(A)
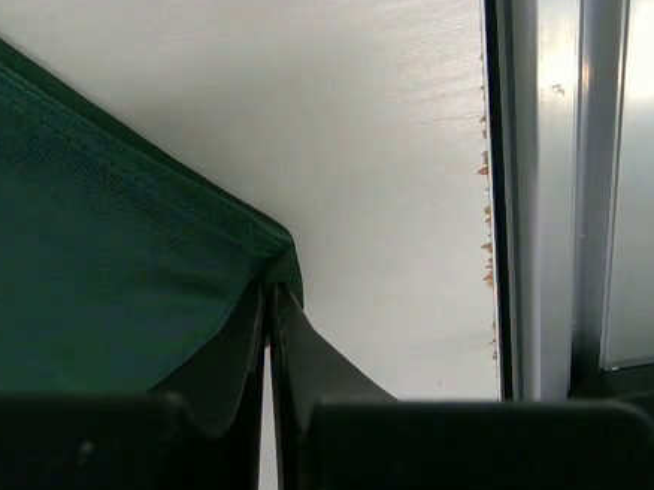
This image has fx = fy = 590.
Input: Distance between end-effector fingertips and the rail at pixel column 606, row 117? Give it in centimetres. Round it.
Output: 9 cm
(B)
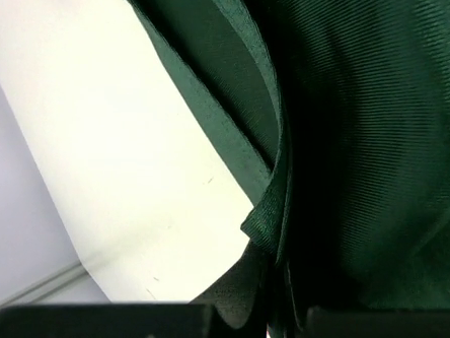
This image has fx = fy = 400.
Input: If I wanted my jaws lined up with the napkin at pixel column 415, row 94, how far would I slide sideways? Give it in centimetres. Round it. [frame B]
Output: right: 3 cm
